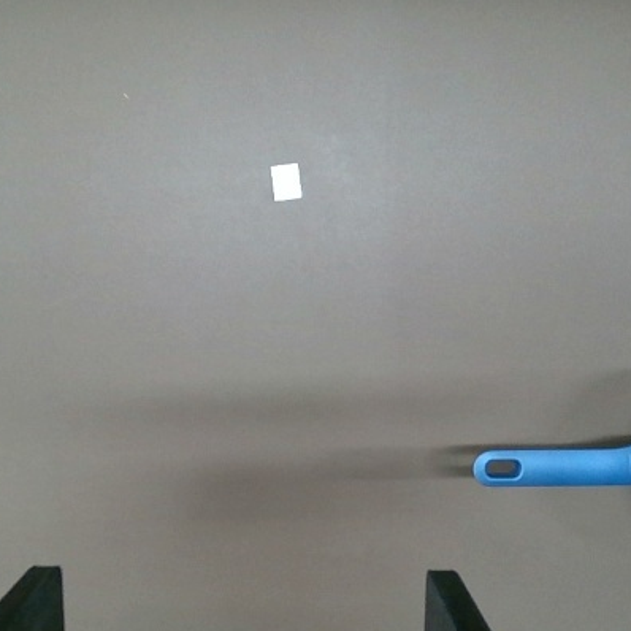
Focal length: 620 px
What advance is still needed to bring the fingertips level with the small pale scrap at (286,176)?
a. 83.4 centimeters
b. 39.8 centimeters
b

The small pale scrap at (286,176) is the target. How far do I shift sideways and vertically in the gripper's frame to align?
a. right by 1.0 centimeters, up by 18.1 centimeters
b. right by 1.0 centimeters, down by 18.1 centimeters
a

